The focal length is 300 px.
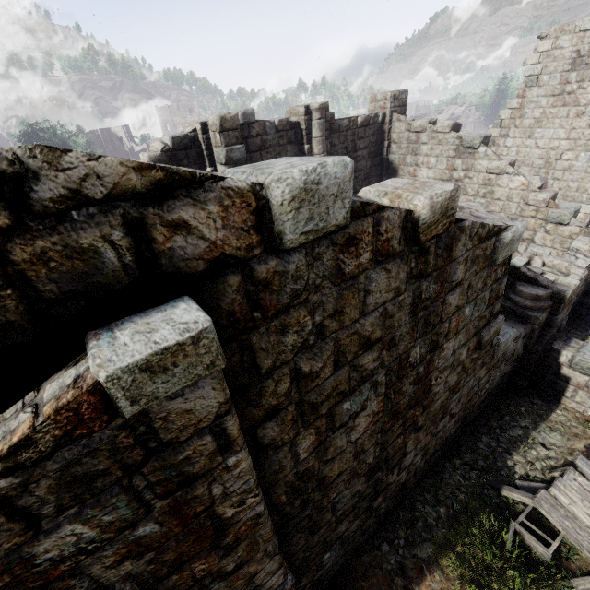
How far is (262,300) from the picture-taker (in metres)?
1.92

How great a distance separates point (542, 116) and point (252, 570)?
1919 cm

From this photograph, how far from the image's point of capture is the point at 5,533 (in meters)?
1.09

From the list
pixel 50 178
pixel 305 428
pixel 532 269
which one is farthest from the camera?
pixel 532 269

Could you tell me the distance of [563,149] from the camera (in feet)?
43.4

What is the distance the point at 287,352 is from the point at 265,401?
1.44 feet

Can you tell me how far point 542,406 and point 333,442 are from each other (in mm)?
8126

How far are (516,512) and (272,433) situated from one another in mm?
6826

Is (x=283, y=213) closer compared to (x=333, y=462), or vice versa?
(x=283, y=213)

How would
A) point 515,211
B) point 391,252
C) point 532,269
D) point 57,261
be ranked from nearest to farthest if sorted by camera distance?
point 57,261, point 391,252, point 532,269, point 515,211

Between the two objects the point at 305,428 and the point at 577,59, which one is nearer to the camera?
the point at 305,428

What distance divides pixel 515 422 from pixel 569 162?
12509 millimetres

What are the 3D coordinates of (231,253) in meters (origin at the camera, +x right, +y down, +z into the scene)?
(-0.35, -0.24, 1.66)

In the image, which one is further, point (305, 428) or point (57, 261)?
point (305, 428)

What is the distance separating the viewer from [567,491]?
554cm

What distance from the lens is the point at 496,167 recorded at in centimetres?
1140

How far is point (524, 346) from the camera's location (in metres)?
7.62

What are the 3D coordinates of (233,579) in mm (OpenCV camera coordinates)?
(-479, 2220, 2303)

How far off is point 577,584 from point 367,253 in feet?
23.8

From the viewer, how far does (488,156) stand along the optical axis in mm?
11523

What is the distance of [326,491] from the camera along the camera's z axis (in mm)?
3764

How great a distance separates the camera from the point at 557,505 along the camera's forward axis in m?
5.47

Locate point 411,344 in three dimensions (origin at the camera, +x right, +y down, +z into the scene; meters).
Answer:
(1.43, 0.60, 3.61)
